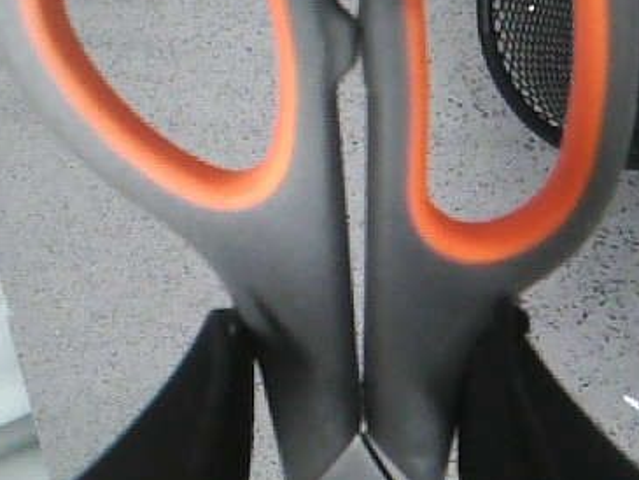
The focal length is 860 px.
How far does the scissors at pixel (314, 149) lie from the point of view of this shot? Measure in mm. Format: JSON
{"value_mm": 97}

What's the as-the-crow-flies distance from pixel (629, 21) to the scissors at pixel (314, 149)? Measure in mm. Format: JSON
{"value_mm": 38}

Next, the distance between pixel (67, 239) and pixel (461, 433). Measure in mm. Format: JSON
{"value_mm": 458}

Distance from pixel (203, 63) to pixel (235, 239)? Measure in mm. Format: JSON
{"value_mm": 364}

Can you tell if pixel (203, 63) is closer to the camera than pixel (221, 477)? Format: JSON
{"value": false}

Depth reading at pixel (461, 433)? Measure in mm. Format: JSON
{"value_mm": 110}

